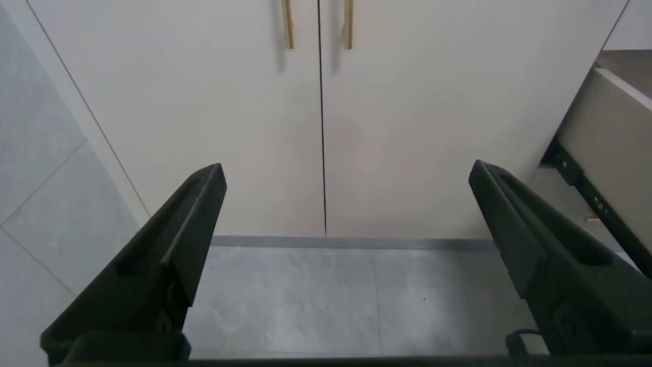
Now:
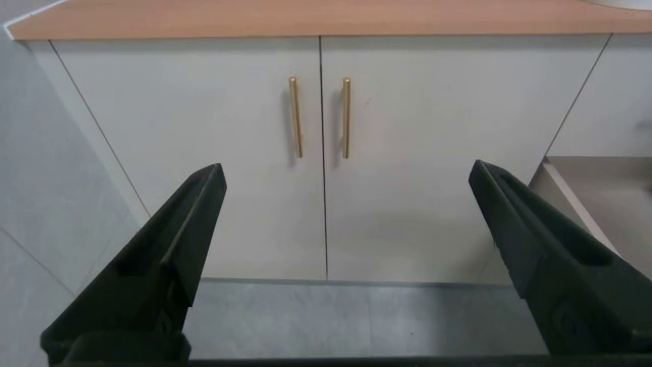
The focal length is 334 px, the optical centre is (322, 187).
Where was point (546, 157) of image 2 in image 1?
[598, 56]
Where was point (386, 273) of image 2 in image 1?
[394, 227]
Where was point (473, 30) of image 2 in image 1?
out of view
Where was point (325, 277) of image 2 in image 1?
[323, 234]
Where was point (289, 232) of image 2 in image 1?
[280, 170]
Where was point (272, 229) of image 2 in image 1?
[260, 166]
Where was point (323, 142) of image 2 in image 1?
[320, 32]
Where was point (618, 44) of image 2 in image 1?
out of view
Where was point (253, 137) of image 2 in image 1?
[231, 24]
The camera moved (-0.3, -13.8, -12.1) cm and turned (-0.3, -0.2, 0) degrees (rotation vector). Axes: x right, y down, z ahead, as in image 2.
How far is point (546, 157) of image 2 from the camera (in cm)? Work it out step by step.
In image 1: (598, 56)
Lens distortion: small
Corrected for the turn = (598, 56) rotated by (0.3, 0.2, 0) degrees = (601, 54)
Disparity in y = 54 - 157 = -103 px
Pixels from centre = 54 - 187 = -133 px
Depth = (focal length * move down - pixels from centre * move ahead) / disparity = (334 * (-13.8) - (-133) * (-12.1)) / (-103) = (-4609.2 - 1609.3) / (-103) = -6218.5 / (-103) = 60.4 cm
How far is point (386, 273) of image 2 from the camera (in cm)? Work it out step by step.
In image 1: (394, 227)
Lens distortion: small
Corrected for the turn = (394, 227) rotated by (0.3, 0.2, 0) degrees = (395, 225)
Disparity in y = 225 - 273 = -48 px
Pixels from centre = 225 - 187 = 38 px
Depth = (focal length * move down - pixels from centre * move ahead) / disparity = (334 * (-13.8) - 38 * (-12.1)) / (-48) = (-4609.2 - (-459.8)) / (-48) = -4149.4 / (-48) = 86.4 cm
